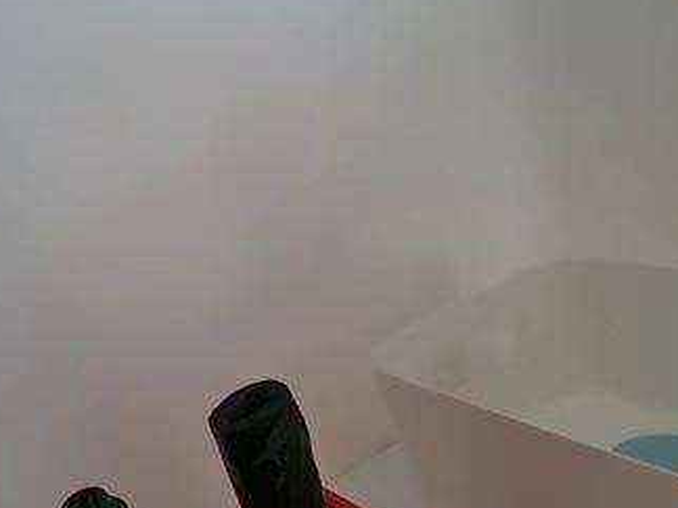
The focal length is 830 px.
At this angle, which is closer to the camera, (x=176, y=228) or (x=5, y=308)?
(x=5, y=308)

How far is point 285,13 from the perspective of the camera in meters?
0.553

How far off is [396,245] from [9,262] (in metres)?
0.285

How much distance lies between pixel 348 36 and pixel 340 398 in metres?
0.256

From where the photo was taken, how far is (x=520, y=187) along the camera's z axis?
69.3 cm

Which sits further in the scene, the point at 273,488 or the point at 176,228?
the point at 176,228

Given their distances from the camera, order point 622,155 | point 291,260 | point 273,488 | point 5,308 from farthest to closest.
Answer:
point 622,155 → point 291,260 → point 5,308 → point 273,488

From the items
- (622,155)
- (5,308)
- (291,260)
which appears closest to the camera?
(5,308)

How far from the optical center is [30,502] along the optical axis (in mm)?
476

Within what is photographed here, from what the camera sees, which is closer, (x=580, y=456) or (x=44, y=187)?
(x=580, y=456)

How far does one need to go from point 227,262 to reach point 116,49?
0.151 meters

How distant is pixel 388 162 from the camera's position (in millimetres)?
613

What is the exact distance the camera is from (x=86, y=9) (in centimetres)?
47.7

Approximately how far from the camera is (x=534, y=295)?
0.617m

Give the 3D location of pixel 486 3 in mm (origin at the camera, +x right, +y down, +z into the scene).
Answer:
(108, -186, 650)

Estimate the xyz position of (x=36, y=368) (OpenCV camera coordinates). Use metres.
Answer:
(-0.181, 0.069, 0.475)

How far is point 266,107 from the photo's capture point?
1.810 ft

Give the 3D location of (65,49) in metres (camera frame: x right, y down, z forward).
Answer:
(-0.158, -0.118, 0.472)

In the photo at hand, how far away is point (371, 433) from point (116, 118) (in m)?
0.304

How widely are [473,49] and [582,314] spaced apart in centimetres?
21.3

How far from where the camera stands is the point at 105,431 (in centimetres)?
50.3

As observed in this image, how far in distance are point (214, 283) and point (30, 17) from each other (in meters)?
0.196

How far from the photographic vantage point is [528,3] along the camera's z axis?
2.214ft
